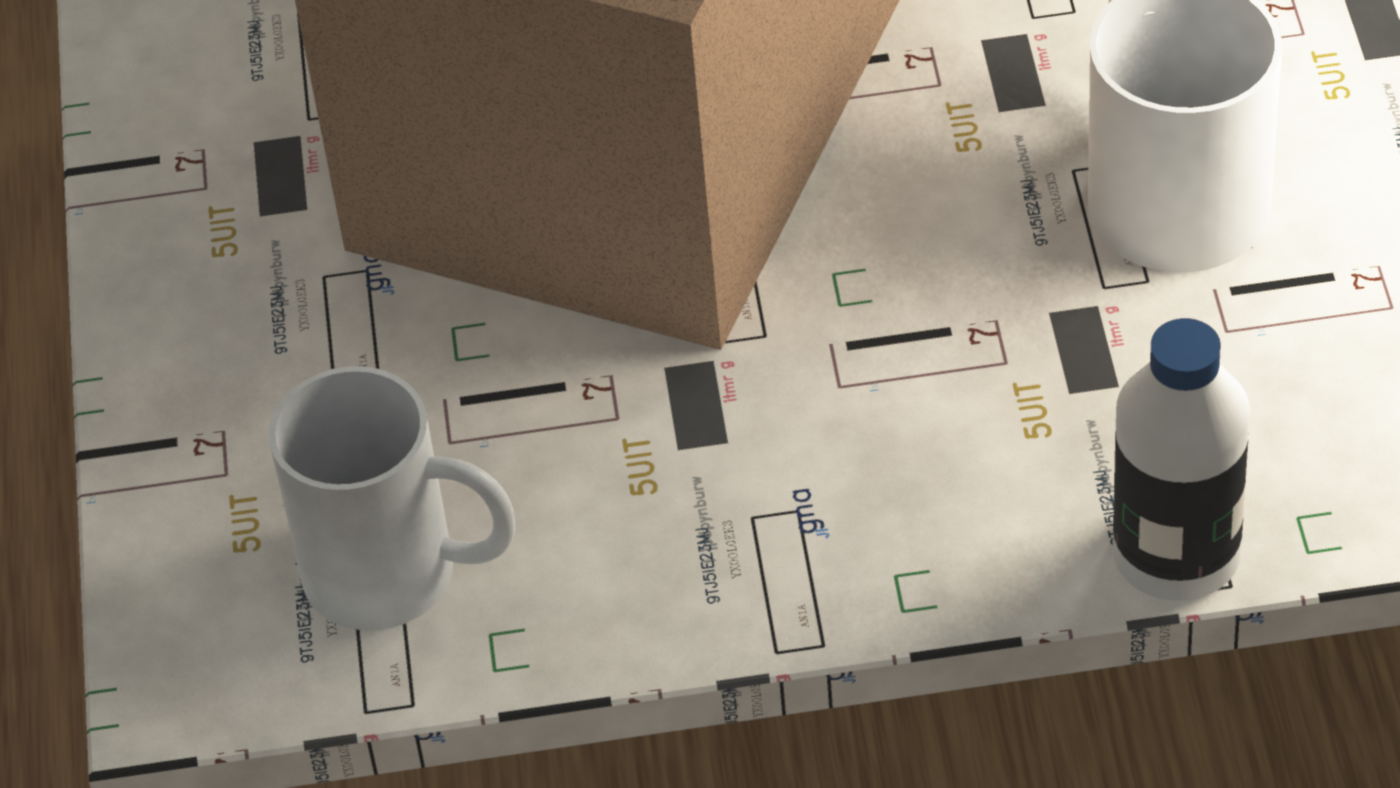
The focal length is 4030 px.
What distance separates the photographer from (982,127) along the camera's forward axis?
2008 mm

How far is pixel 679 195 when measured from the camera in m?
1.850

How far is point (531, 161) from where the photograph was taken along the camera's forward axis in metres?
1.873

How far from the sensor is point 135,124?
6.718 ft

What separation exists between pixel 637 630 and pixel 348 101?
289 millimetres

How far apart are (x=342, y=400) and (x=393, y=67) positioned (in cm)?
16.2

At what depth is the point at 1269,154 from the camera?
1911 millimetres

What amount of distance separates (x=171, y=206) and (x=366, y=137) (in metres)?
0.150

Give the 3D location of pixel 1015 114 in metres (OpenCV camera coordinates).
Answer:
(0.158, -0.140, 2.013)

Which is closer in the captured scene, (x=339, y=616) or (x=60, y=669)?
(x=339, y=616)

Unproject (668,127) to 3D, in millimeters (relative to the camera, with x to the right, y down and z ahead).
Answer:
(-14, -120, 1816)

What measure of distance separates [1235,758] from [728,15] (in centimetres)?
117.0

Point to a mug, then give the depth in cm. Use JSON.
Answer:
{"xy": [384, 520], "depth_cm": 177.6}

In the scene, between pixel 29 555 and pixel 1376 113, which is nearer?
pixel 1376 113

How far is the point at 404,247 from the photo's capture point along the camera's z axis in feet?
6.437

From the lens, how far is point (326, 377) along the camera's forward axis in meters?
1.796

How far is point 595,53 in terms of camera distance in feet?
5.895

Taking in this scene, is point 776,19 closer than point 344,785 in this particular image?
Yes
